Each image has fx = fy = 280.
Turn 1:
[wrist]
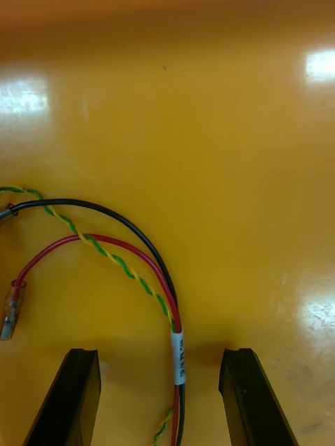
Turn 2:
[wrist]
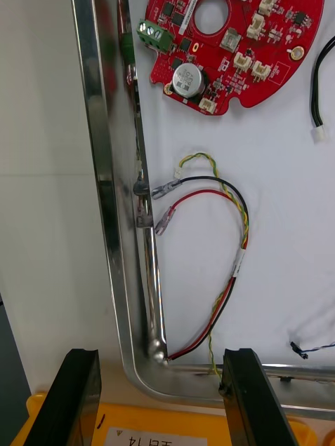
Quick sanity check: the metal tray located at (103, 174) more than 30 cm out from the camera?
no
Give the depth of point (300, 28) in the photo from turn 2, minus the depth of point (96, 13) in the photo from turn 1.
6 cm
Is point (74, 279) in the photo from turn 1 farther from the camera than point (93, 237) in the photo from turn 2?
no
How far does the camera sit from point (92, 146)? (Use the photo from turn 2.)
~16 cm
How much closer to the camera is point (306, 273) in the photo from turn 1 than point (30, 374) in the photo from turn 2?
19 cm
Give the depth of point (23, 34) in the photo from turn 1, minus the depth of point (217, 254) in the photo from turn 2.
-13 cm
